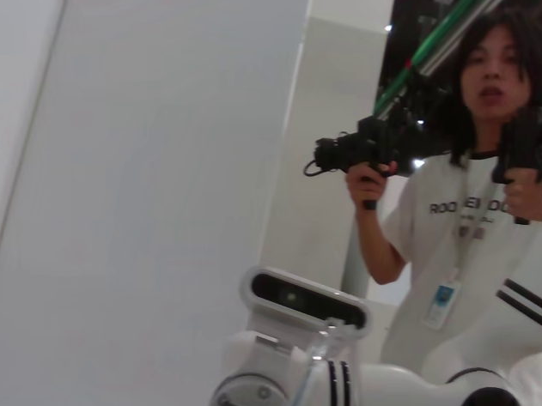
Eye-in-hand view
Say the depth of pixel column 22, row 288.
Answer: It's roughly 31.0 in from the lens.
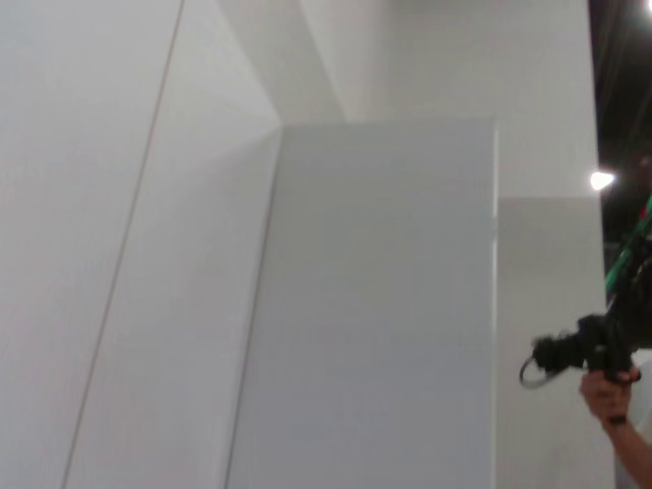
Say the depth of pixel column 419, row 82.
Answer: It's roughly 91.8 in from the lens.
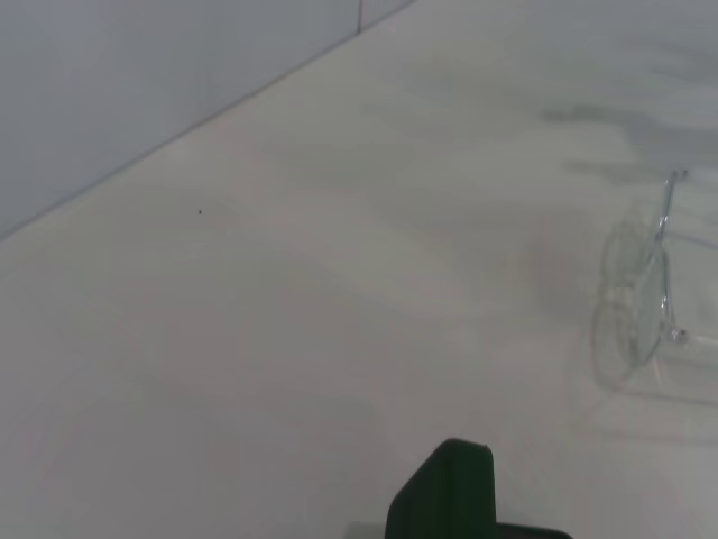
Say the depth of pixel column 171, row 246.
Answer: It's roughly 16.3 in from the lens.
